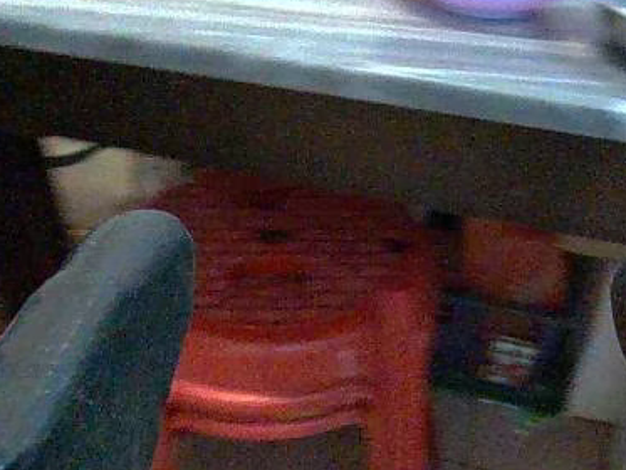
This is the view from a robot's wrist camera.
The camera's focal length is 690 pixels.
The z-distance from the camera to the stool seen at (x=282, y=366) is 54 cm.
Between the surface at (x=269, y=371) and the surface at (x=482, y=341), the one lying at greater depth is the surface at (x=482, y=341).
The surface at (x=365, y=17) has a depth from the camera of 38 cm.
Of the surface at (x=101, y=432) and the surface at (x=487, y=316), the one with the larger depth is the surface at (x=487, y=316).
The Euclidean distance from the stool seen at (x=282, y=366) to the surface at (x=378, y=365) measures 8 cm.
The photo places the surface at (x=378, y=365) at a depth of 58 cm.
